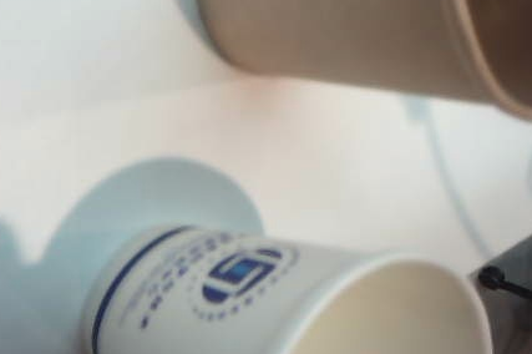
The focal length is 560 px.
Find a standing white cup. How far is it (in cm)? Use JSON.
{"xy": [285, 343], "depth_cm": 9.3}
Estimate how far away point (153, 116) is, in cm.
16.3
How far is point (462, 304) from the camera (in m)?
0.126
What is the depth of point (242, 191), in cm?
18.6
